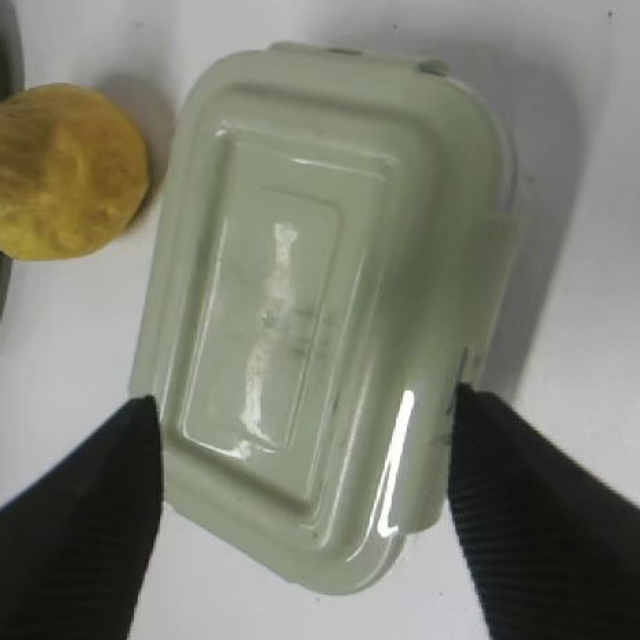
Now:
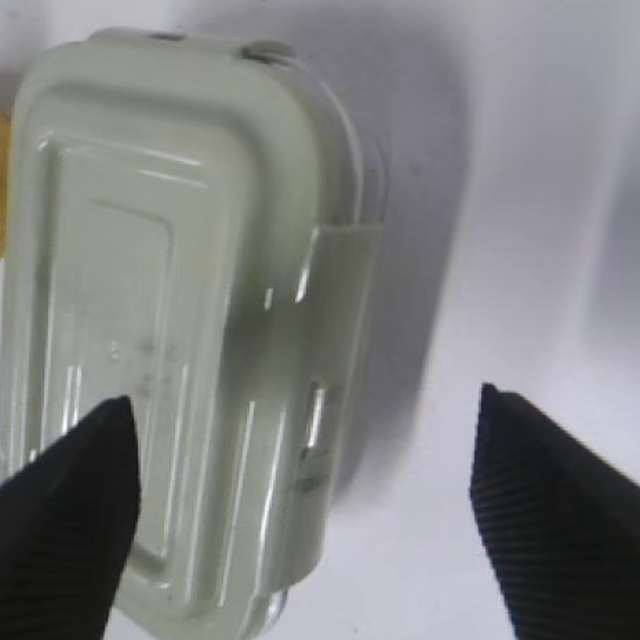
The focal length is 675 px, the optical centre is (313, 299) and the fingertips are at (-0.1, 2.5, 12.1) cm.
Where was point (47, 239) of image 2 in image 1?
[213, 216]
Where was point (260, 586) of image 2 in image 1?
[400, 526]
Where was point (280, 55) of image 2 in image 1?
[444, 72]
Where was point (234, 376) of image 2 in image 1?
[396, 338]
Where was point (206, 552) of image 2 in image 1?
[353, 494]
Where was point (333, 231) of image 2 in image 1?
[497, 217]
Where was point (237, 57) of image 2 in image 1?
[417, 71]
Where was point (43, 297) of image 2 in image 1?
[202, 266]
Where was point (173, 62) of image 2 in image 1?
[357, 72]
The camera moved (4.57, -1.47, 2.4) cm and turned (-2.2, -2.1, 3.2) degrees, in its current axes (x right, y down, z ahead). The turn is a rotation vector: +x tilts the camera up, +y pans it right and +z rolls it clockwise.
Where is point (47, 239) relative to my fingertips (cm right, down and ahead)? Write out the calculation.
Same point in image 1: (213, 216)
Lens distortion: small
With the camera's turn undone = (213, 216) rotated by (2.2, 2.1, -3.2) degrees = (232, 195)
Shift in x = 232 - 47 = 185 px
Pixels from centre = 232 - 313 = -81 px
Depth = (focal length * move right - pixels from centre * move ahead) / shift = (675 * 4.57 - (-81) * 2.4) / 185 = (3084.75 - (-194.4)) / 185 = 3279.15 / 185 = 17.7 cm
Right of the camera = (x - centre x) * depth / focal length = (47 - 313) * 17.7 / 675 = -7.0 cm
Down from the camera = (y - centre y) * depth / focal length = (239 - 299) * 17.7 / 675 = -1.6 cm
Offset = (right, down, depth) - fingertips = (-7.0, -1.6, 17.7) - (-0.1, 2.5, 12.1) = (-6.9, -4.1, 5.6) cm
Between the fingers? no
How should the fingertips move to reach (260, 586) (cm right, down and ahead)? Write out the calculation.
Same point in image 1: (400, 526)
Lens distortion: small
With the camera's turn undone = (400, 526) rotated by (2.2, 2.1, -3.2) degrees = (436, 493)
Shift in x = 436 - 260 = 176 px
Pixels from centre = 436 - 313 = 123 px
Depth = (focal length * move right - pixels from centre * move ahead) / shift = (675 * 4.57 - 123 * 2.4) / 176 = (3084.75 - 295.2) / 176 = 2789.55 / 176 = 15.8 cm
Right of the camera = (x - centre x) * depth / focal length = (260 - 313) * 15.8 / 675 = -1.2 cm
Down from the camera = (y - centre y) * depth / focal length = (586 - 299) * 15.8 / 675 = 6.7 cm
Offset = (right, down, depth) - fingertips = (-1.2, 6.7, 15.8) - (-0.1, 2.5, 12.1) = (-1.1, 4.2, 3.7) cm
Between the fingers? no
